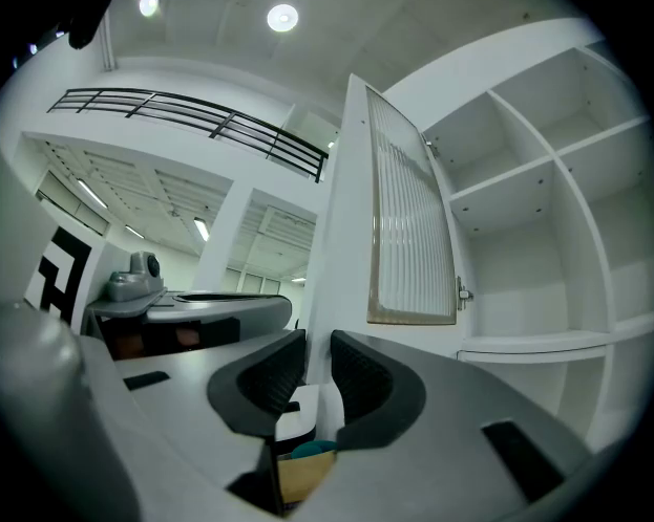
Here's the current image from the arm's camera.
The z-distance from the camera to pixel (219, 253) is 3.9 ft.
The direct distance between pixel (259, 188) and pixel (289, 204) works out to 1.2 ft.
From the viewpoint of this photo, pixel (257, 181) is 4.8 ft away.
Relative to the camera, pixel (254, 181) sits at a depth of 4.7 ft.
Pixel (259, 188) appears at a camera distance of 4.8 ft.
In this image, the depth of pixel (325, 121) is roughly 8.6 ft.
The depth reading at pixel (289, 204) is 5.5 ft.
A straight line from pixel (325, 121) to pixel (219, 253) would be 10.8 ft long.
